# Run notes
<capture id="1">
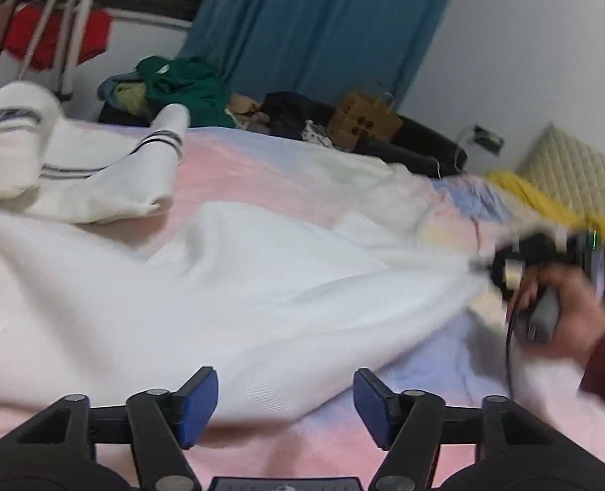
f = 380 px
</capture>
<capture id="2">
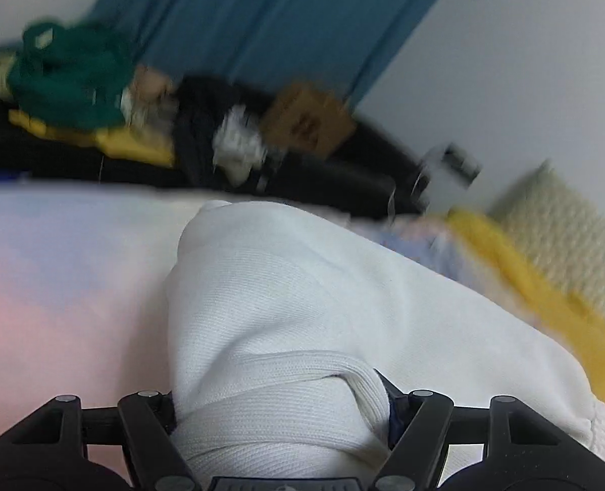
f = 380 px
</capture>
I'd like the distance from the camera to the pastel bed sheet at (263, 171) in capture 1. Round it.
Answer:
~0.6 m.
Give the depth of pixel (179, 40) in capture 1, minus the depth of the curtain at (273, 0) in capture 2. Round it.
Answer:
0.3 m.
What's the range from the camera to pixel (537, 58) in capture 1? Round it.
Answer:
~1.5 m.
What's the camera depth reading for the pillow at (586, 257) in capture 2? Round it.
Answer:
~1.0 m.
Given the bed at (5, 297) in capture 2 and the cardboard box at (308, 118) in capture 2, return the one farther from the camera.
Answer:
The cardboard box.
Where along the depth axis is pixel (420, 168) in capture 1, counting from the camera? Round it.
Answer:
~1.6 m.
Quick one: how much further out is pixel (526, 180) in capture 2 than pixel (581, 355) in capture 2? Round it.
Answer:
~0.5 m.
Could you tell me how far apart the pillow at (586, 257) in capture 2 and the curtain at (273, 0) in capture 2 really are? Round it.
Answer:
~1.5 m.
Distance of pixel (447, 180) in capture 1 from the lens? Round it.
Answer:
~1.3 m.
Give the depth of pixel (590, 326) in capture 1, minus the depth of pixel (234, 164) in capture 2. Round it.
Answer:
-0.9 m.
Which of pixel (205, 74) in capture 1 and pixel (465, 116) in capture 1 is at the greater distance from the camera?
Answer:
Pixel (465, 116) in capture 1.
